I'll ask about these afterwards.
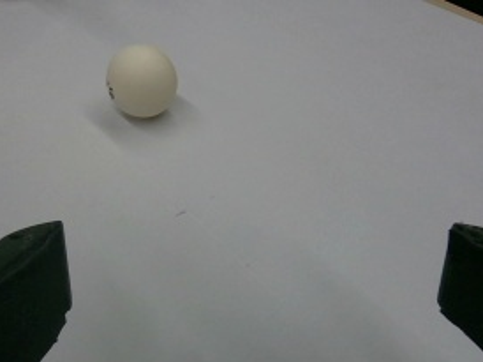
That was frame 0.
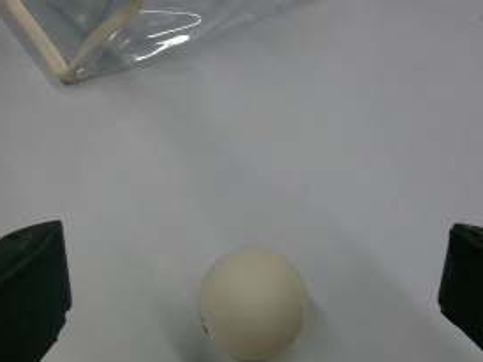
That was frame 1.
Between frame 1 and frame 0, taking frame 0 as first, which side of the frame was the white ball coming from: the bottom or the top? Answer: The top.
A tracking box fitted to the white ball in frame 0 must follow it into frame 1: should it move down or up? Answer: Down.
